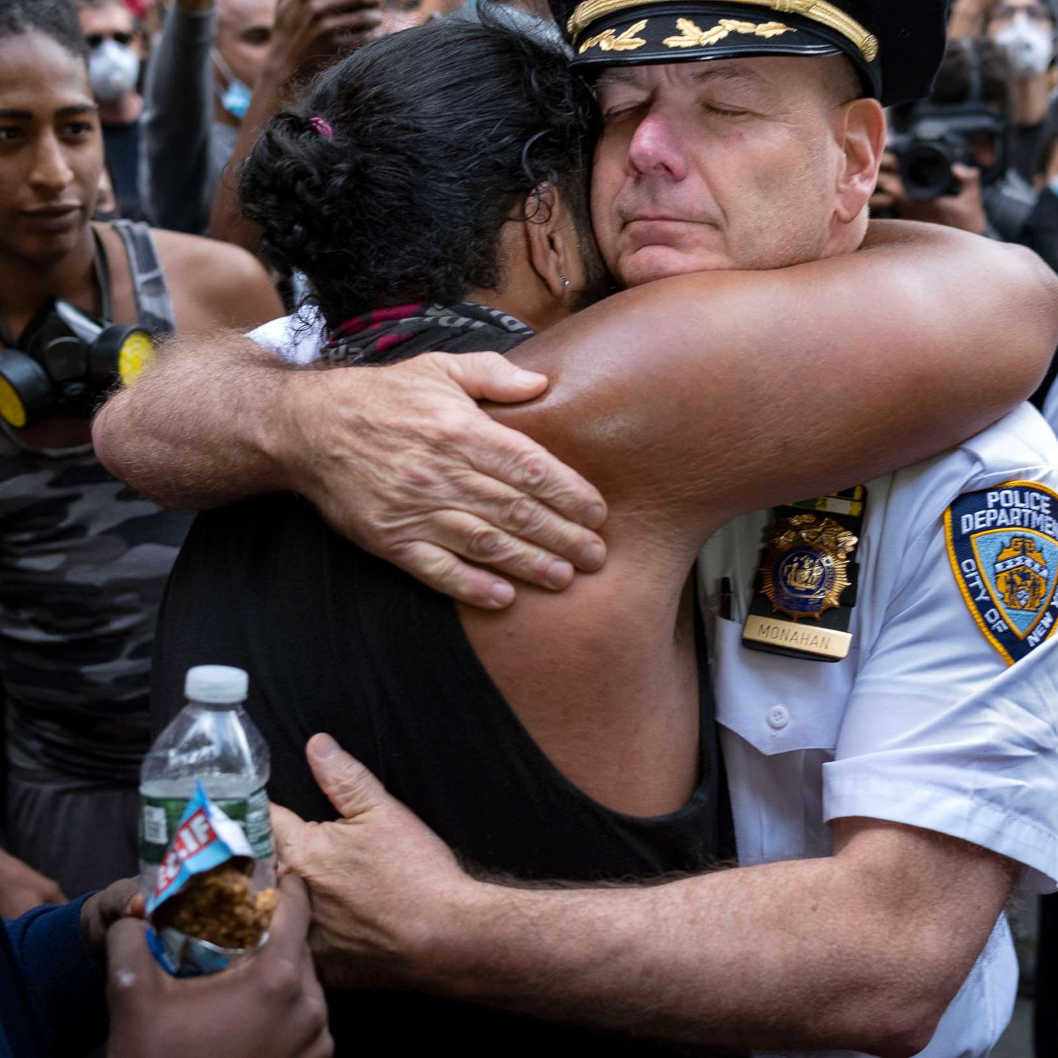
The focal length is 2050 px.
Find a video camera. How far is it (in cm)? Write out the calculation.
Position in the image: (943, 145)
Opposite edges: (901, 178), (992, 108)
Size in pixels = sqrt((992 - 901)^2 + (178 - 108)^2) = 115 px
True size ≈ 14.3 cm
Distance = focal length * true size / size in pixels = 2050 * 14.3 / 115 = 254.9 cm
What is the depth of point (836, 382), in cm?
116.5
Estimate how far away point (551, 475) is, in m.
1.145
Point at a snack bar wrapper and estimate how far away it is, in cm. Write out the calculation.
Position in the image: (177, 874)
Opposite edges: (182, 976), (200, 783)
Size in pixels = sqrt((200 - 182)^2 + (976 - 783)^2) = 194 px
True size ≈ 9.6 cm
Distance = focal length * true size / size in pixels = 2050 * 9.6 / 194 = 101.4 cm
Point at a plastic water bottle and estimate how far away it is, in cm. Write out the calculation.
Position in the image: (211, 763)
Opposite edges: (147, 895), (222, 668)
Size in pixels = sqrt((222 - 147)^2 + (895 - 668)^2) = 239 px
True size ≈ 13.1 cm
Distance = focal length * true size / size in pixels = 2050 * 13.1 / 239 = 112.4 cm
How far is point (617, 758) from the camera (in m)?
1.167
